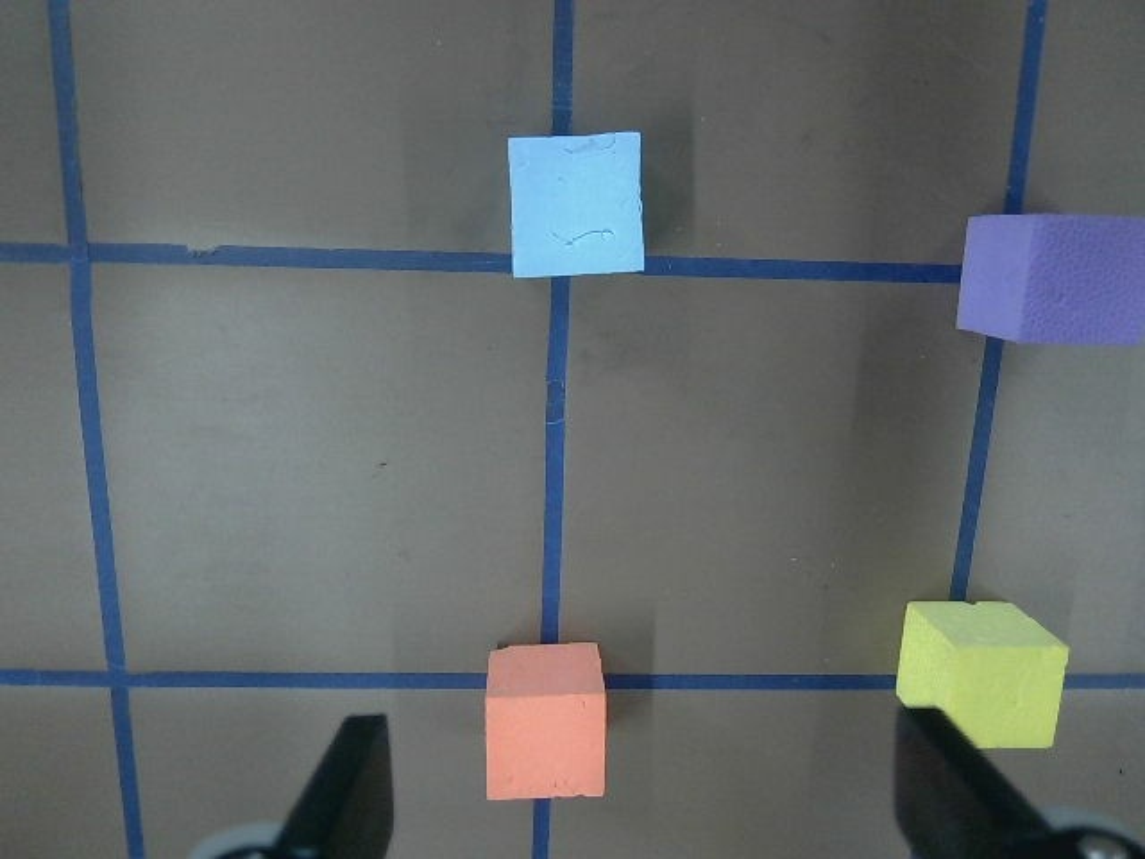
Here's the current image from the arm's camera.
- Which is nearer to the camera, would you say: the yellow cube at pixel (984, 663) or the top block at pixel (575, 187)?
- The nearer to the camera, of the yellow cube at pixel (984, 663) and the top block at pixel (575, 187), is the top block.
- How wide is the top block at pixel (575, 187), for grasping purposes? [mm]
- The physical width of the top block at pixel (575, 187) comes out to 56 mm.
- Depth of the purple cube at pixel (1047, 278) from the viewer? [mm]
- The purple cube at pixel (1047, 278) sits 382 mm from the camera.
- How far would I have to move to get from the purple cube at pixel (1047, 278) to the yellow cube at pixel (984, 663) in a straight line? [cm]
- Going straight from the purple cube at pixel (1047, 278) to the yellow cube at pixel (984, 663) covers 19.6 cm.
